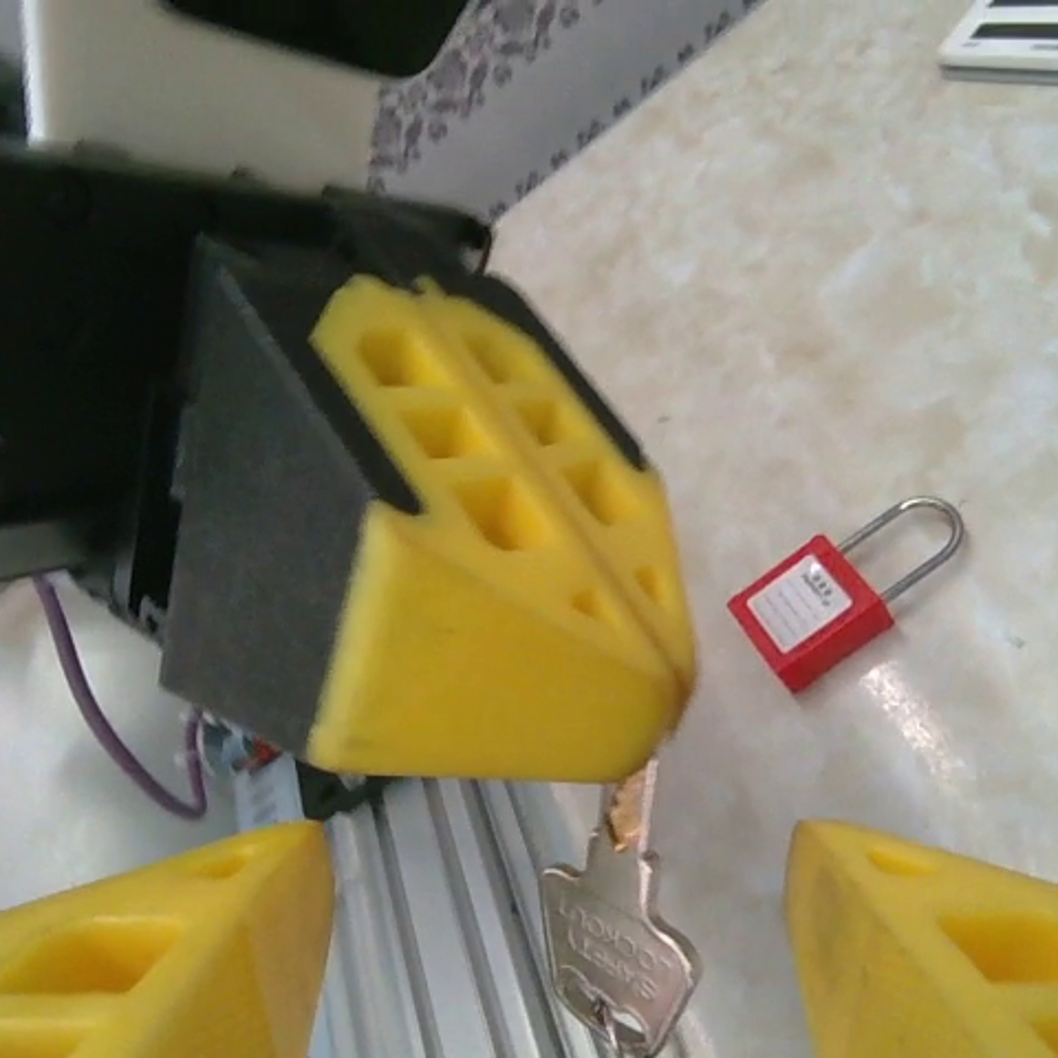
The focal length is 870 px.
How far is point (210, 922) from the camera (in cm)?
6.8
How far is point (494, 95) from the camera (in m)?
0.619
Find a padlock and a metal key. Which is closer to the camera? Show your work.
Padlock: at (810, 611), depth ≈ 30.9 cm
Metal key: at (624, 968), depth ≈ 10.8 cm
Comparison: 10.8 < 30.9
Closer to the camera: metal key
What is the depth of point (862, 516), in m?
0.339
